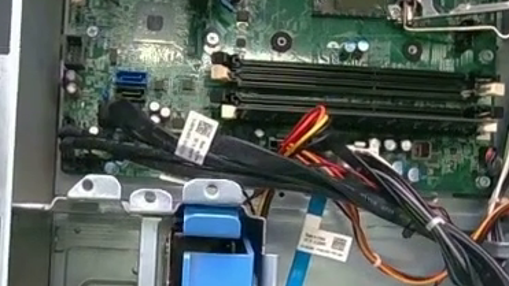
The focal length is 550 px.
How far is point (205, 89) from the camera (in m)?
0.301
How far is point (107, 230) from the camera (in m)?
0.311
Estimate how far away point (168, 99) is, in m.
0.300
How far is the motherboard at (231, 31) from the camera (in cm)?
30.8
